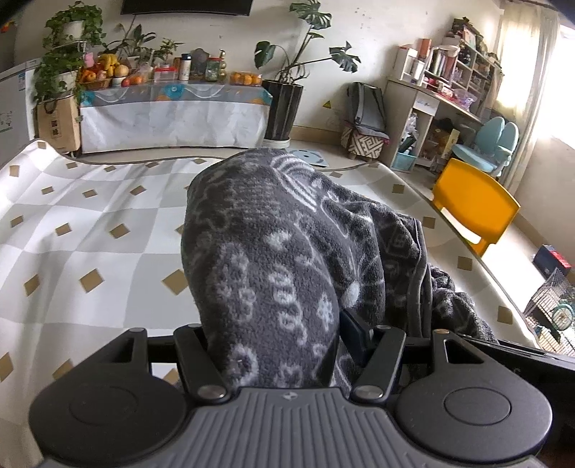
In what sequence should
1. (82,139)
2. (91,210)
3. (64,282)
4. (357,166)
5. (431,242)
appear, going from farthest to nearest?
(82,139)
(357,166)
(431,242)
(91,210)
(64,282)

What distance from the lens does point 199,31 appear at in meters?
1.272

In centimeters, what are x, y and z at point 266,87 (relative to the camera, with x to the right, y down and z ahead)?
(-14.7, -103.5, 148.2)

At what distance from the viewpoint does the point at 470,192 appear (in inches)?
27.05

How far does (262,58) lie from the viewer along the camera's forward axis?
133.5 cm

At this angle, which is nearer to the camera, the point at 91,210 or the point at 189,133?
the point at 91,210

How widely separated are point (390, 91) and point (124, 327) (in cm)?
229.9

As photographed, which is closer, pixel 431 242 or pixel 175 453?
pixel 175 453

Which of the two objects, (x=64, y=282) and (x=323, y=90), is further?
(x=323, y=90)

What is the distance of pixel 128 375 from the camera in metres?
0.060

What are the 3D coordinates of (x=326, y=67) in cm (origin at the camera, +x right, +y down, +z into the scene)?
(27.5, -136.0, 165.6)

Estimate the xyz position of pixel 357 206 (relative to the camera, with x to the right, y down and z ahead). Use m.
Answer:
(0.047, -0.031, 0.180)

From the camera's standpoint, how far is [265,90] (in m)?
1.423

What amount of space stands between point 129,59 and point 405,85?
1983 millimetres

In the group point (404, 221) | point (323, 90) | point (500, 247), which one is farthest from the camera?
point (323, 90)

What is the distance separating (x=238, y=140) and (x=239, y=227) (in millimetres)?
1670

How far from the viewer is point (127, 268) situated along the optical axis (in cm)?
42.9

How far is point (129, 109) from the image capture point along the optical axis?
1.235m

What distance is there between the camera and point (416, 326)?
15.9cm

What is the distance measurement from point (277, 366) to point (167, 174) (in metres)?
0.812

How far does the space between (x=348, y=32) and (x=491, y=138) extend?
1.398m

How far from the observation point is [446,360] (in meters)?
0.069

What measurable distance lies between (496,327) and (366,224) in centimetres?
54.6
